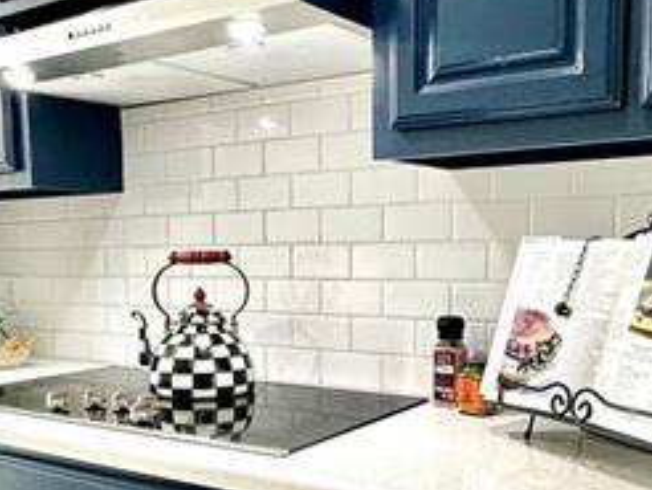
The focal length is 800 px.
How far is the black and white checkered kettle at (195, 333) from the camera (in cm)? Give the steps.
Edge pixels: (187, 249), (201, 435)
Actual size: about 40.4 cm
Size in the image = sqrt((201 - 187)^2 + (435 - 249)^2) = 187 px
Depth = focal length * actual size / size in the image = 800 * 40.4 / 187 = 172.8 cm
